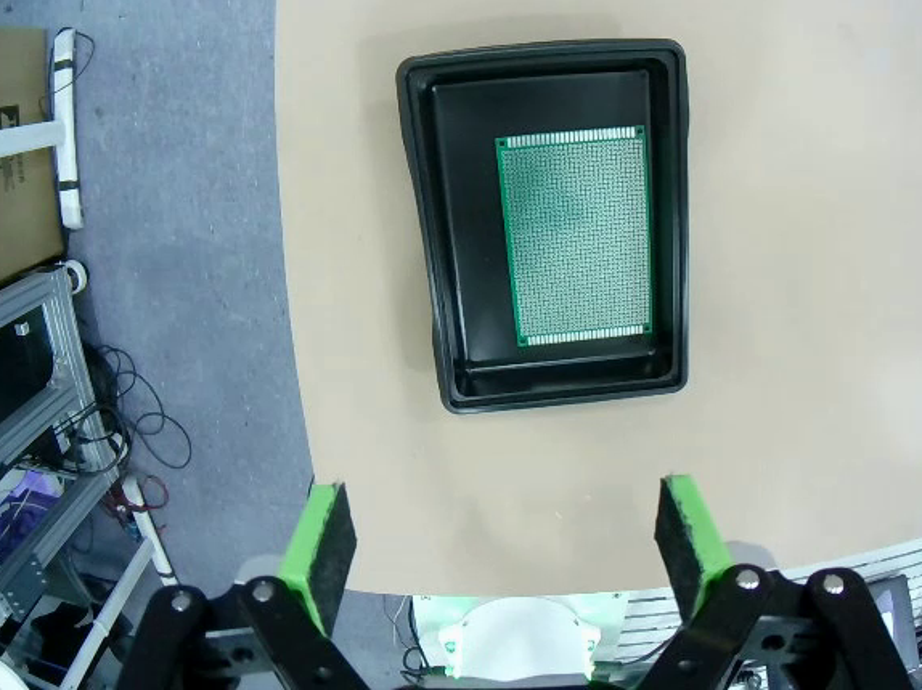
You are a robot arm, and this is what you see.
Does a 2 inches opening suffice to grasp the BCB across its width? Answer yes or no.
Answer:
No.
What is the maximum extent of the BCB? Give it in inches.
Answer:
4.7 inches.
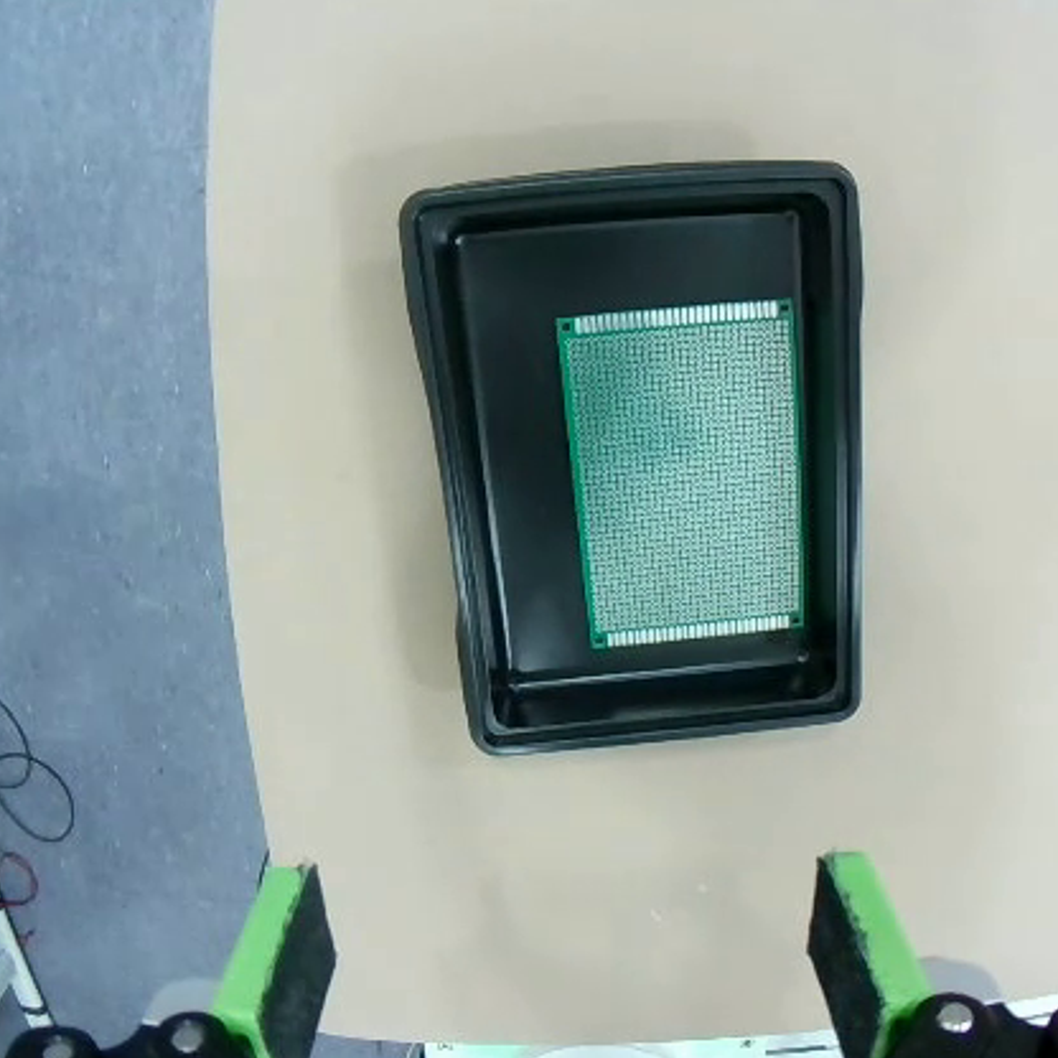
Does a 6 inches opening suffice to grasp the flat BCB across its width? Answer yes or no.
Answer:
Yes.
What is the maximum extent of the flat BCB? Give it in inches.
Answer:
4.6 inches.
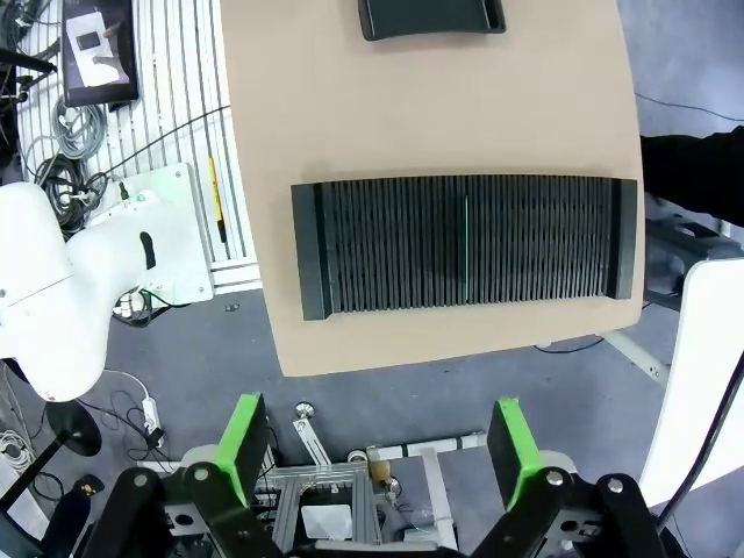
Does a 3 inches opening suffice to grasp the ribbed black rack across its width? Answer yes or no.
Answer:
No.
